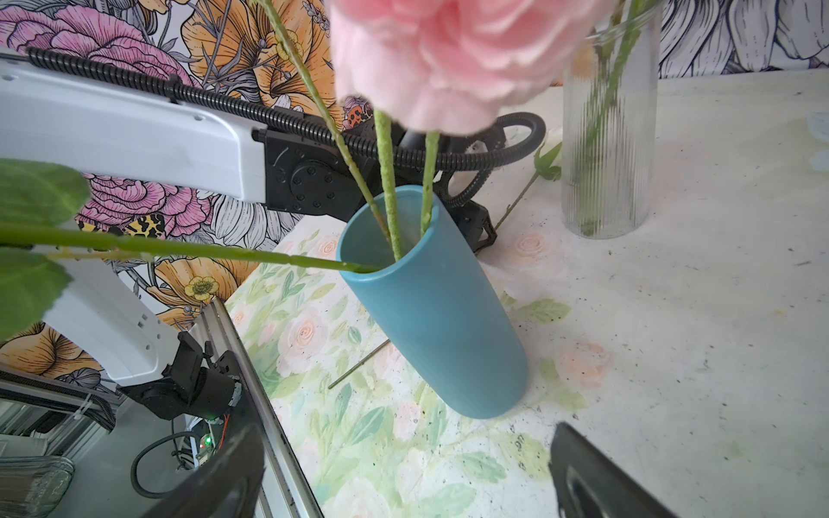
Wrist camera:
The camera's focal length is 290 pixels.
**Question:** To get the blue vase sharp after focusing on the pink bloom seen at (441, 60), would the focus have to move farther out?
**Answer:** Yes

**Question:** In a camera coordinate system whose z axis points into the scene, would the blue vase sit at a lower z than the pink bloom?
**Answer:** No

